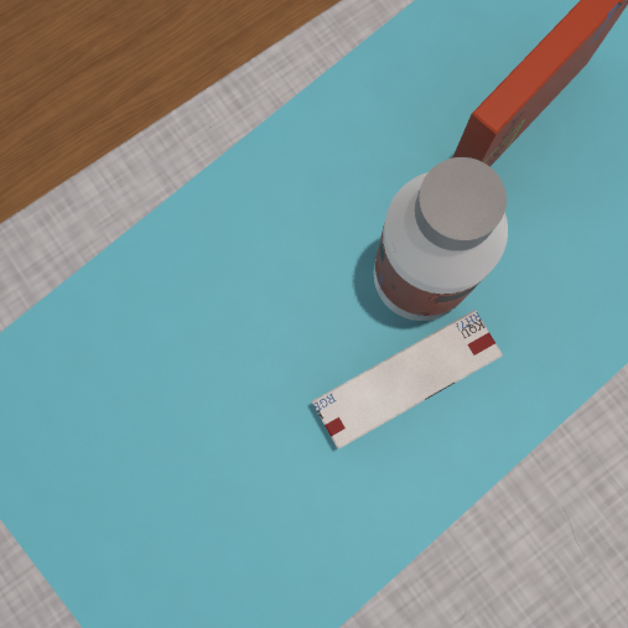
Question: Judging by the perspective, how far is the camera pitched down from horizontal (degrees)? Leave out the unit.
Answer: 79

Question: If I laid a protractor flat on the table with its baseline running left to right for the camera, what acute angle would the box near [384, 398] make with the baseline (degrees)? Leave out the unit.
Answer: 29

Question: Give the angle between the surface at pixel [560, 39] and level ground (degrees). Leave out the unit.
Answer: 0

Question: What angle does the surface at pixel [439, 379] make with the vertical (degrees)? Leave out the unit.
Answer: 90

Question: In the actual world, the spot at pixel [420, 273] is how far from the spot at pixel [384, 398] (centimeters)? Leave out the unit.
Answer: 7

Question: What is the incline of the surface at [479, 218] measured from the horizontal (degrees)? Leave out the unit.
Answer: 0

